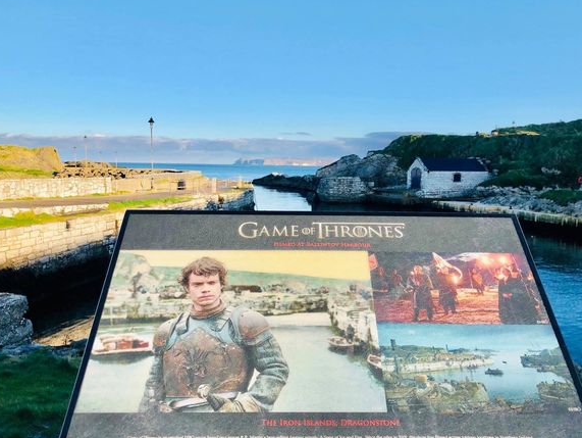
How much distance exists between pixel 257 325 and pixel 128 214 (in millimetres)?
2518

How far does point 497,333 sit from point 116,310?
15.0 ft

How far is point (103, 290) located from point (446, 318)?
13.9 ft

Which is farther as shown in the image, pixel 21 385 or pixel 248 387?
pixel 21 385

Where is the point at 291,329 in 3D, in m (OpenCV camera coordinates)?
(0.00, 1.31, 5.58)

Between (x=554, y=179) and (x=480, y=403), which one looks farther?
(x=554, y=179)

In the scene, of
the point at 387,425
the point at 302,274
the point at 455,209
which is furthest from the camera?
the point at 455,209

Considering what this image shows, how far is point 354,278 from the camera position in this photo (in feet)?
19.5

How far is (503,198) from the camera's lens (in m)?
64.8

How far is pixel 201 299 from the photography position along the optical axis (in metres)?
5.75

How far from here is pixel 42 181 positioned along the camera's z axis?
1269 inches

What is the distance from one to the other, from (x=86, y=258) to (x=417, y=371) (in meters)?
23.5

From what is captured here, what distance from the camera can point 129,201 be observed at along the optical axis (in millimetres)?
30134

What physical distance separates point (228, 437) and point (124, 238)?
297 cm

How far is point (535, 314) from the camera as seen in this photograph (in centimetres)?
571

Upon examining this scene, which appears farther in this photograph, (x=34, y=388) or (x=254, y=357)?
(x=34, y=388)

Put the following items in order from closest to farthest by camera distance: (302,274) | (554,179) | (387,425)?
1. (387,425)
2. (302,274)
3. (554,179)

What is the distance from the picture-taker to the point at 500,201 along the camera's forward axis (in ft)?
208

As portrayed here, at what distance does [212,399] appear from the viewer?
4956 millimetres

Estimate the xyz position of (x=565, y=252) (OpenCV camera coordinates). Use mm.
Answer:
(21220, 2616, 36176)

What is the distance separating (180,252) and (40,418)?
4.04 metres

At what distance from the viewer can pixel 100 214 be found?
2672 centimetres

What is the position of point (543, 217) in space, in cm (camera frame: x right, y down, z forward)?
(2729, -9, 5056)
